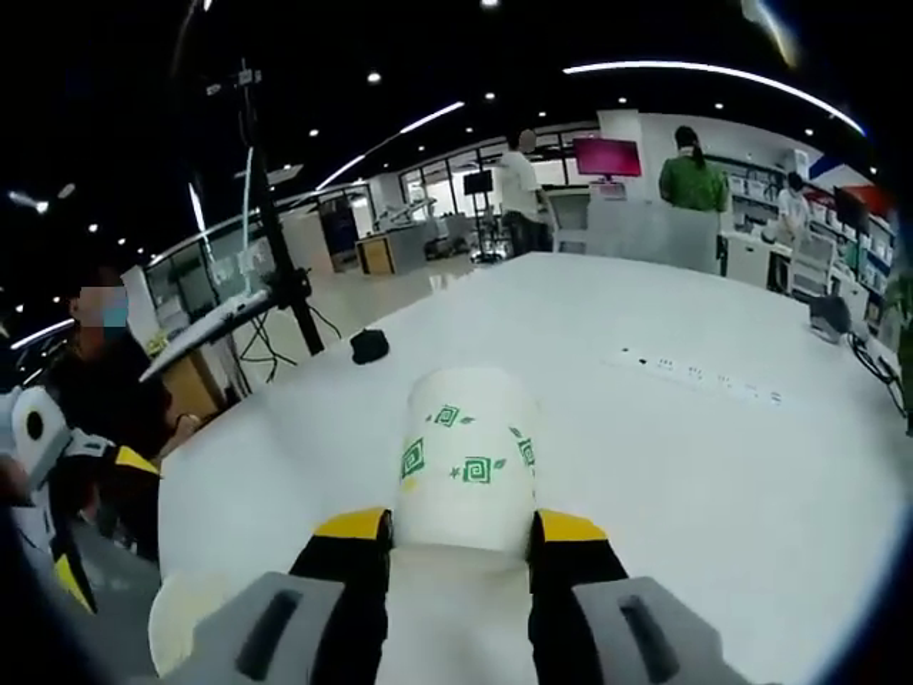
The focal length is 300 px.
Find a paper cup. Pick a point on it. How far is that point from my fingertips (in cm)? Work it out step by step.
Where the fingertips would meet: at (483, 488), depth ≈ 12.8 cm
Paper cup: at (467, 464), depth ≈ 9.5 cm
Forward = object depth − fingertip depth = 9.5 − 12.8 = -3.3 cm
Right of the fingertips ≈ -0.8 cm
Down from the fingertips ≈ -2.3 cm
Distance = √(forward² + right² + down²) = √((-3.3)² + (-0.8)² + (-2.3)²) = 4.1 cm
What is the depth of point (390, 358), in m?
0.46
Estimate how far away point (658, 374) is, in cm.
30.7
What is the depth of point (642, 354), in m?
0.35
